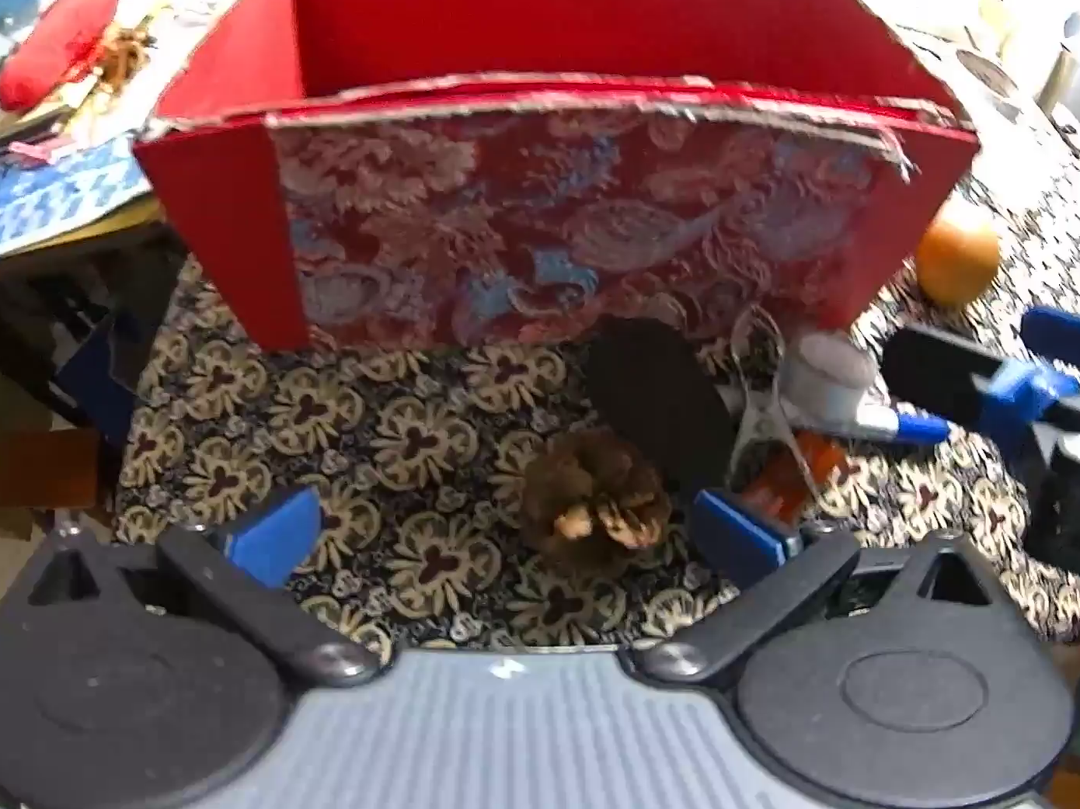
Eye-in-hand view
Of the two objects, the red brocade box at <478, 126> and the brown pine cone, the one with the shorter real length is the brown pine cone.
Toward the brown pine cone, the red brocade box at <478, 126> must move in the image in this vertical direction: down.
